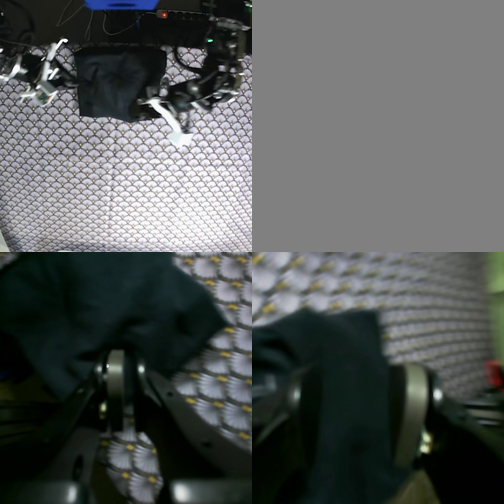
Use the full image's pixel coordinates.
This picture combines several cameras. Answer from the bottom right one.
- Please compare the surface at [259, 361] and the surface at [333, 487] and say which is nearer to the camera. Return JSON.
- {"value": "surface at [259, 361]"}
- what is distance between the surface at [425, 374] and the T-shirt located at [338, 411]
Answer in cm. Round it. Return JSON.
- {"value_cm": 15}
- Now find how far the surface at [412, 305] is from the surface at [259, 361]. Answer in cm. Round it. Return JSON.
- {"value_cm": 25}
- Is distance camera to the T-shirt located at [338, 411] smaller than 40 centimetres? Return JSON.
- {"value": true}
